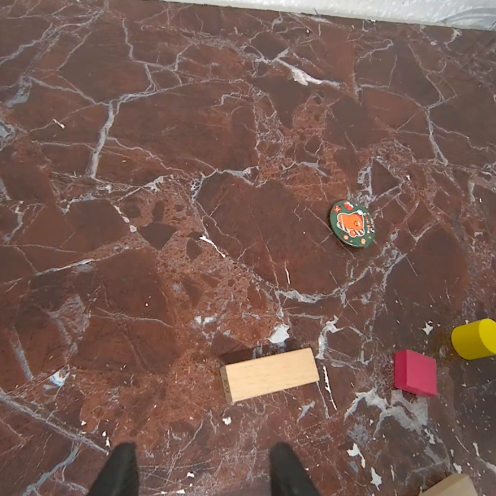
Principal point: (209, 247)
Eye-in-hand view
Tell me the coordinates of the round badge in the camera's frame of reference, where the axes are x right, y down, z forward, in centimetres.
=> (14.2, -2.4, 37.7)
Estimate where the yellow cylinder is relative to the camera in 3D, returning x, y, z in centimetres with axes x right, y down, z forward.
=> (24.3, 7.3, 34.1)
